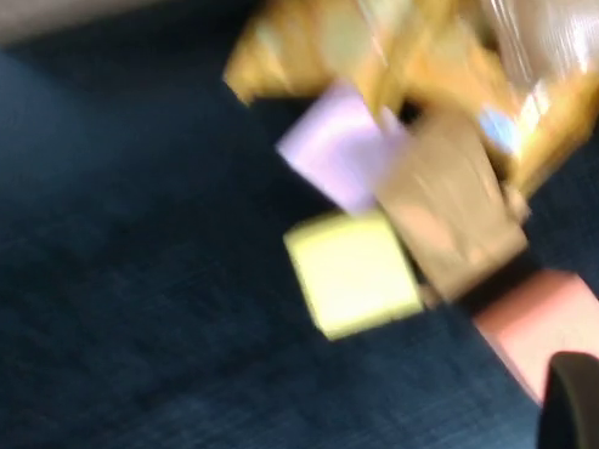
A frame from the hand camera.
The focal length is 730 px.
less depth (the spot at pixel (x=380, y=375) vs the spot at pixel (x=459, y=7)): the spot at pixel (x=459, y=7)
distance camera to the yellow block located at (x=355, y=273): 24.2 centimetres
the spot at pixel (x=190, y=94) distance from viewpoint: 27.5 centimetres
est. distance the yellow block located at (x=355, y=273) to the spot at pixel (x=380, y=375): 5.3 centimetres
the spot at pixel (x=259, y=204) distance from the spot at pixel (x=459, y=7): 9.9 centimetres
